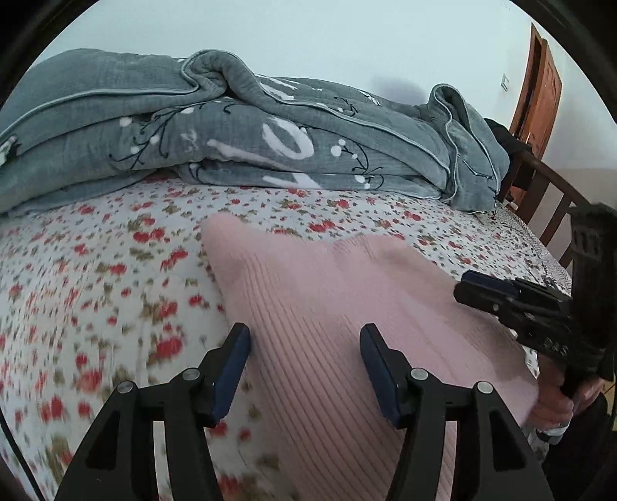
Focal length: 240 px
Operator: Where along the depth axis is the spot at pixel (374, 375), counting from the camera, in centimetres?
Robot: 8.9 cm.
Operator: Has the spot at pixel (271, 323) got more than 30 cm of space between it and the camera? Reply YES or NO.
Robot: NO.
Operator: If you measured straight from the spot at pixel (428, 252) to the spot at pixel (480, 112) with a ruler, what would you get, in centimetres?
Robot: 113.0 cm.
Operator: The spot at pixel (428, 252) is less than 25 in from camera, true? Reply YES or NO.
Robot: YES.
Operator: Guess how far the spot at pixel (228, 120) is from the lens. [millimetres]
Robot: 287 mm.
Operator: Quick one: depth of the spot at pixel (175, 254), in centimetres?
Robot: 22.5 cm.
